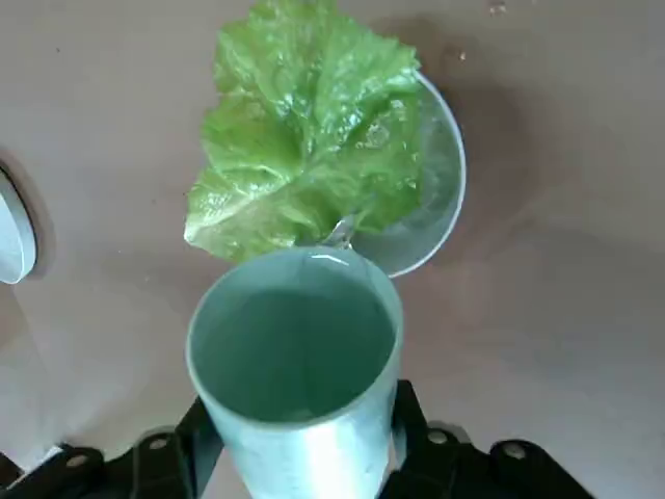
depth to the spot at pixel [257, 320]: 155 mm
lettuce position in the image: [307, 125]
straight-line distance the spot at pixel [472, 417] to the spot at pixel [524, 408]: 38 mm
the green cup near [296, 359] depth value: 172 mm
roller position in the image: not in this picture
